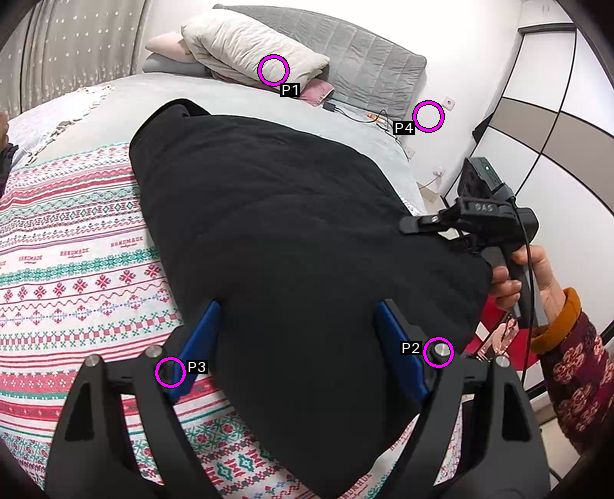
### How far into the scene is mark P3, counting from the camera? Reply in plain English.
Looking through the camera, mark P3 is about 2.5 inches away.

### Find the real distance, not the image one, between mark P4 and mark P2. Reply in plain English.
The straight-line distance between mark P4 and mark P2 is 95.2 inches.

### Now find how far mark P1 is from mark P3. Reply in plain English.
Measured point to point, mark P3 and mark P1 are 55.2 inches apart.

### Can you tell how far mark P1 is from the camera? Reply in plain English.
The distance from the camera to mark P1 comes out to 40.3 inches.

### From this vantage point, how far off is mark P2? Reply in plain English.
The distance from the camera to mark P2 is 2.8 inches.

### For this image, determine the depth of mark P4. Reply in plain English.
Mark P4 has a depth from the camera of 69.0 inches.

